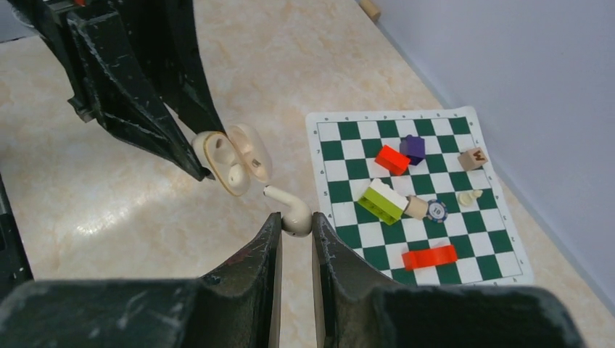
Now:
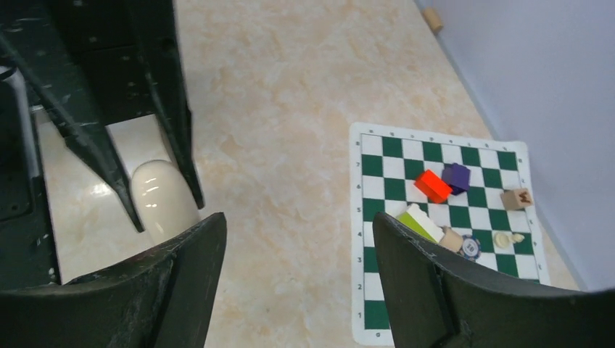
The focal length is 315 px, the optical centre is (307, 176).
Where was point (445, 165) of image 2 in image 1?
[401, 139]
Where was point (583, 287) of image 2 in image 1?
[547, 229]
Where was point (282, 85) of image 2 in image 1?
[235, 90]
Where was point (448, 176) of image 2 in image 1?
[405, 148]
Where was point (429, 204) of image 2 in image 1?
[392, 177]
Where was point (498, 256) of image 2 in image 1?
[464, 214]
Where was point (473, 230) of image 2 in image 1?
[437, 195]
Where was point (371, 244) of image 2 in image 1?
[343, 223]
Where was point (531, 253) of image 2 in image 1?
[495, 206]
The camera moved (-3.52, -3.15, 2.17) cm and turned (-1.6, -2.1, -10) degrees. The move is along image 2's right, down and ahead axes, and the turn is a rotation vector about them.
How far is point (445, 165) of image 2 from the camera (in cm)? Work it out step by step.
Same point in image 1: (401, 139)
Lens distortion: small
With the camera's turn undone = (401, 139) rotated by (1.6, 2.1, 10) degrees = (420, 148)
Parallax in x = 420 − 445 = -25 px
Pixels from centre = 420 − 307 = 113 px
Depth = (focal length × move right − pixels from centre × move ahead) ÷ parallax = (315 × (-3.52) − 113 × 2.17) ÷ (-25) = (-1108.8 − 245.21) ÷ (-25) = -1354.01 ÷ (-25) = 54.2 cm
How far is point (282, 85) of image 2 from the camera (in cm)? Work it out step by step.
Same point in image 1: (235, 90)
Lens distortion: small
With the camera's turn undone = (235, 90) rotated by (1.6, 2.1, 10) degrees = (263, 71)
Parallax in x = 263 − 282 = -19 px
Pixels from centre = 263 − 307 = -44 px
Depth = (focal length × move right − pixels from centre × move ahead) ÷ parallax = (315 × (-3.52) − (-44) × 2.17) ÷ (-19) = (-1108.8 − (-95.48)) ÷ (-19) = -1013.32 ÷ (-19) = 53.3 cm
